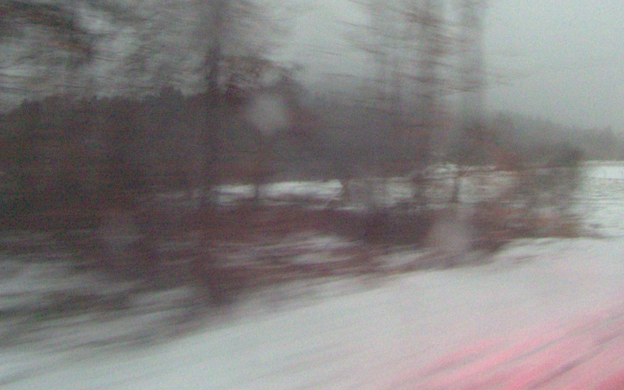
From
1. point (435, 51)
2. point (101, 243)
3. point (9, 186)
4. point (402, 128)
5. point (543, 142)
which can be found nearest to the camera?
point (9, 186)

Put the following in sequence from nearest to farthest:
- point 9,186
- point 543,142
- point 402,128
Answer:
point 9,186 < point 402,128 < point 543,142

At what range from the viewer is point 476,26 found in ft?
32.2

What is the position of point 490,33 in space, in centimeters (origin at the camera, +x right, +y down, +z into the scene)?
(345, -300, 1058)

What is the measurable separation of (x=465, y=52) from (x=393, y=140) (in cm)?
239

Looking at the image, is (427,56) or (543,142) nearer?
(427,56)

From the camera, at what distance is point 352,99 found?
1215 centimetres

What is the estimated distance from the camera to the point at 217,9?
15.7ft

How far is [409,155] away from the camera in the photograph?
40.3ft

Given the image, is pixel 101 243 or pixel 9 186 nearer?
pixel 9 186

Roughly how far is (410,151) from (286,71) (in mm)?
33316

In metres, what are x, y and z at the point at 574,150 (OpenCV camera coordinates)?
(6.98, -1.14, 14.88)

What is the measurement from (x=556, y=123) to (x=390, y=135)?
510cm

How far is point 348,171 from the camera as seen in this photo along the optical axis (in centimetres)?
1429

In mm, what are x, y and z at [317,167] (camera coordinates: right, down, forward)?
(133, -690, 14408)

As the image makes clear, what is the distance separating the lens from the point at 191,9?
5.27 m

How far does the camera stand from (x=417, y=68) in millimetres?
12085

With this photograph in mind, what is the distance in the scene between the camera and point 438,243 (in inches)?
494

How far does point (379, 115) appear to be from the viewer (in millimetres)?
11680

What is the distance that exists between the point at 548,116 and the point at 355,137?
4.85 metres

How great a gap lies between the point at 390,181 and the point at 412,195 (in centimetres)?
155

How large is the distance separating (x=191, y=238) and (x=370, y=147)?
17.8 feet

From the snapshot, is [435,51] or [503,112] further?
[435,51]
